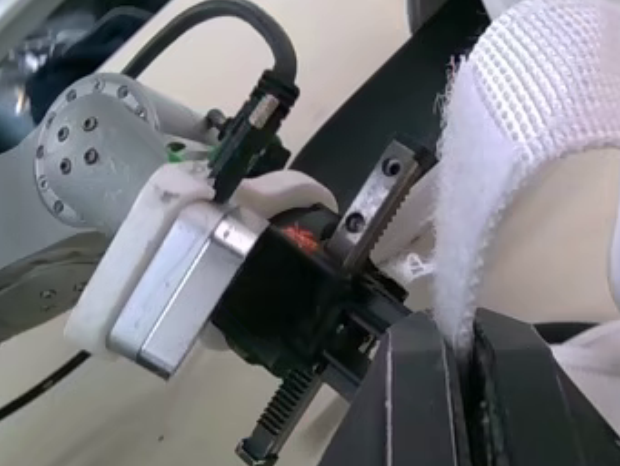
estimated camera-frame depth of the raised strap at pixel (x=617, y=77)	81 mm
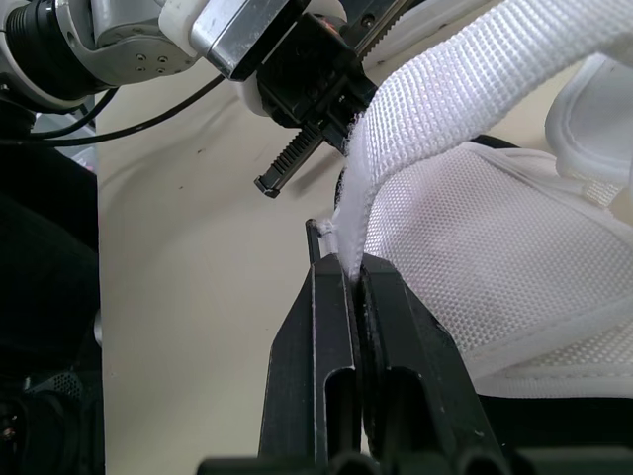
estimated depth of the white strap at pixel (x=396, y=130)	72 mm
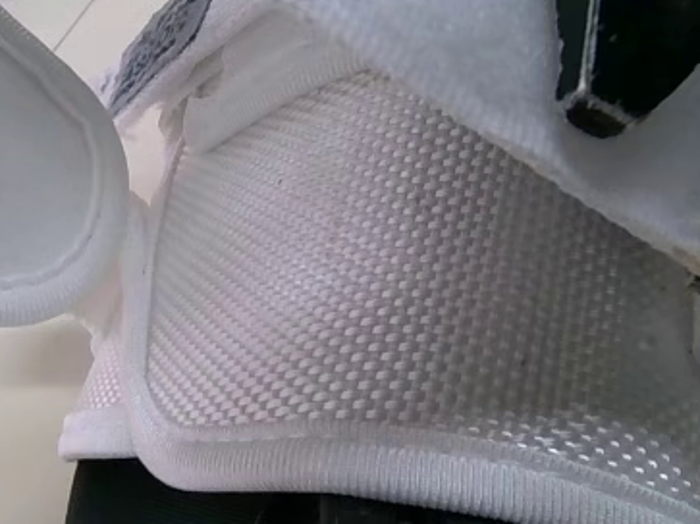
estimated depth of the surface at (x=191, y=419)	83 mm
